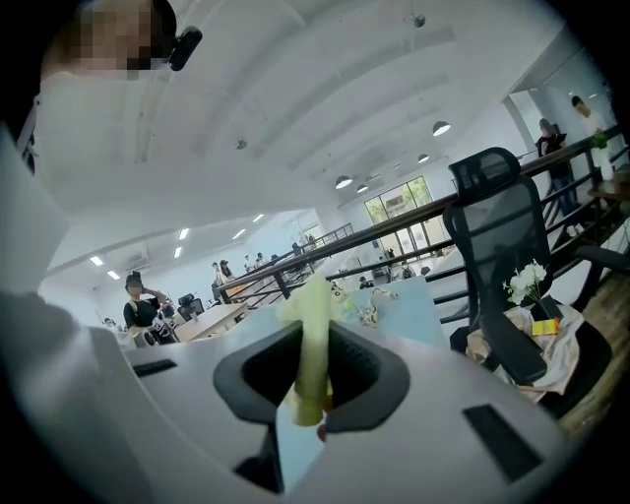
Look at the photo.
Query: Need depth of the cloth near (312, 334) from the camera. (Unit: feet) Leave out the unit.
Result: 0.3
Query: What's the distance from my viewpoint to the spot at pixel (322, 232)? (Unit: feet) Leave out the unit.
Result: 17.8
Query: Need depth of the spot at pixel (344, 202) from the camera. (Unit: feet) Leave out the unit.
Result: 20.6
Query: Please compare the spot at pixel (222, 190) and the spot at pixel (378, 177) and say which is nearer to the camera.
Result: spot at pixel (222, 190)
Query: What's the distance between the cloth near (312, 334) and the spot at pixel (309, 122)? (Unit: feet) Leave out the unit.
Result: 13.4
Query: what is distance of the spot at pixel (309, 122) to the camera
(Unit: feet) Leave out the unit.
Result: 9.5
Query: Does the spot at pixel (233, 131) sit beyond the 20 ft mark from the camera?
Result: No.
